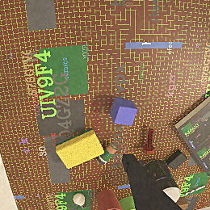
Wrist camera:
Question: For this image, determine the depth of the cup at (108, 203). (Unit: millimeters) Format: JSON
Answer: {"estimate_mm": 584}

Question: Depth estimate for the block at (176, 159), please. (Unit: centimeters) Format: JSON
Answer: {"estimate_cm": 61.3}

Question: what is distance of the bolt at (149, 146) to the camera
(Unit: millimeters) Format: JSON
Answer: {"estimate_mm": 571}

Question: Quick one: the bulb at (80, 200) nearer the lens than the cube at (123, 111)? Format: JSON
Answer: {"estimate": false}

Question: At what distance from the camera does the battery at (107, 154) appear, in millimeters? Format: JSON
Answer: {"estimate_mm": 549}

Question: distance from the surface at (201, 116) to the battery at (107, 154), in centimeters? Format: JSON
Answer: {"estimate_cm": 24.4}

